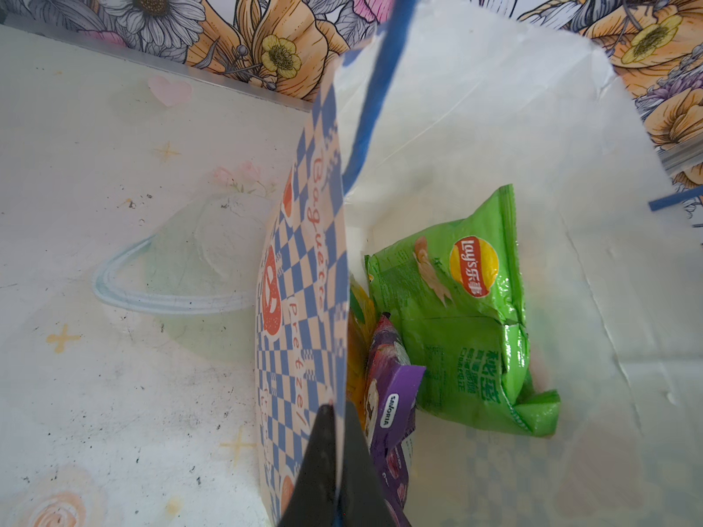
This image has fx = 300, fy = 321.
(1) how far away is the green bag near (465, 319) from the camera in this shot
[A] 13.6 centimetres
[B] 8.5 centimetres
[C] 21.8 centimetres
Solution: C
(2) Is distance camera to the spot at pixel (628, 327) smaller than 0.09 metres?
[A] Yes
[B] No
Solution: B
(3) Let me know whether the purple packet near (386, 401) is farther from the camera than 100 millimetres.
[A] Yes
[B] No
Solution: A
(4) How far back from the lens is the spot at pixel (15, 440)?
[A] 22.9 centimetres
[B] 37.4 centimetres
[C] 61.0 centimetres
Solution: A
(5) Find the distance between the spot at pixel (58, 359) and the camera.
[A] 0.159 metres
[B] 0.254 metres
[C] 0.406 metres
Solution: B
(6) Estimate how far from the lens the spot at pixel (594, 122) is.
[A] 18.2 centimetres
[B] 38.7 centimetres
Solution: A
